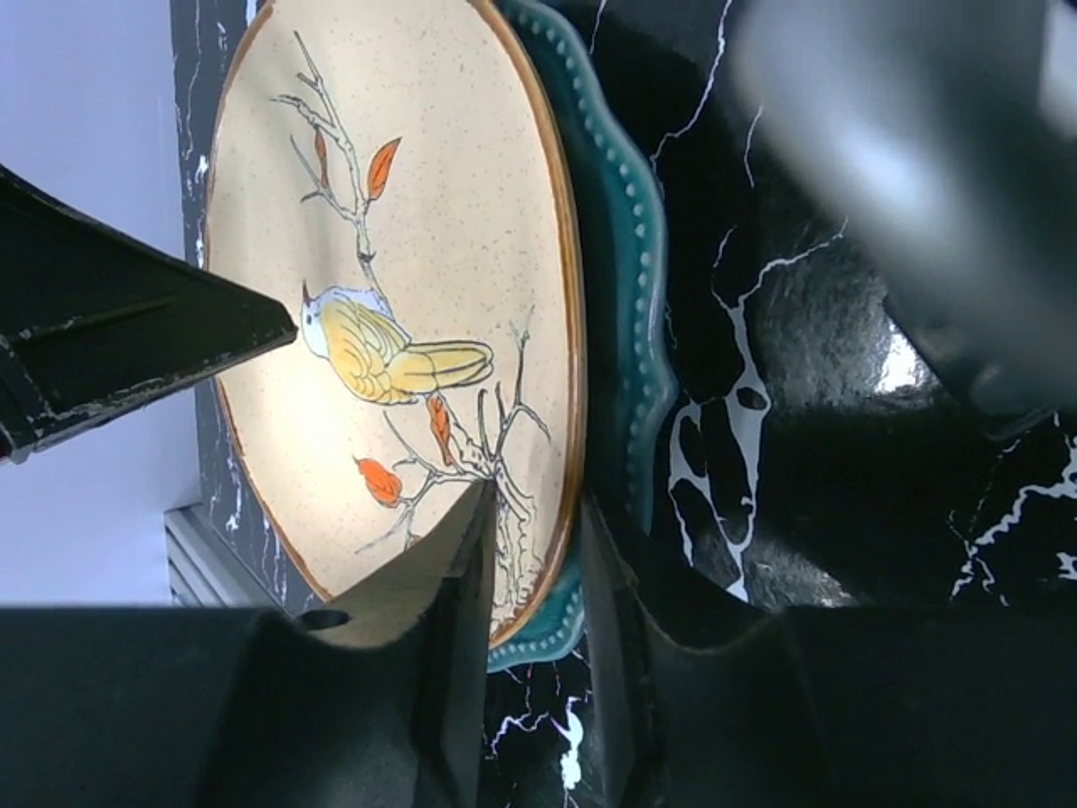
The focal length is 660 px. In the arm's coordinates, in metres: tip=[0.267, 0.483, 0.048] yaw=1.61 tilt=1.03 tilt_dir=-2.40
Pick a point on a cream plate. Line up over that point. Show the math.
Cream plate: at (391, 197)
Spot straight below the gripper: (556, 492)
Error right in the image ~ -0.074 m
Error up in the image ~ 0.076 m
Image right, in the arm's axes = (cos(yaw), sin(yaw)) = (cos(1.61), sin(1.61)) = (-0.039, 0.999)
Image up, in the arm's axes = (-sin(yaw), cos(yaw)) = (-0.999, -0.039)
Move = error right * image right + error up * image up = -0.074 * (-0.039, 0.999) + 0.076 * (-0.999, -0.039) = (-0.073, -0.077) m
New position = tip + move = (0.267, 0.483) + (-0.073, -0.077) = (0.194, 0.406) m
Length of the move = sqrt((-0.073)**2 + (-0.077)**2) = 0.106 m
Already lined up (within 0.02 m)? 0.106 >= 0.02, so no
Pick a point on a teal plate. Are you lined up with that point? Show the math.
Teal plate: at (615, 189)
Spot straight below the gripper: (556, 492)
Error right in the image ~ 0.013 m
Error up in the image ~ 0.067 m
Image right, in the arm's axes = (cos(yaw), sin(yaw)) = (cos(1.61), sin(1.61)) = (-0.039, 0.999)
Image up, in the arm's axes = (-sin(yaw), cos(yaw)) = (-0.999, -0.039)
Move = error right * image right + error up * image up = 0.013 * (-0.039, 0.999) + 0.067 * (-0.999, -0.039) = (-0.067, 0.010) m
New position = tip + move = (0.267, 0.483) + (-0.067, 0.010) = (0.200, 0.493) m
Length of the move = sqrt((-0.067)**2 + 0.010**2) = 0.068 m
Lined up (within 0.02 m)? 0.068 >= 0.02, so no
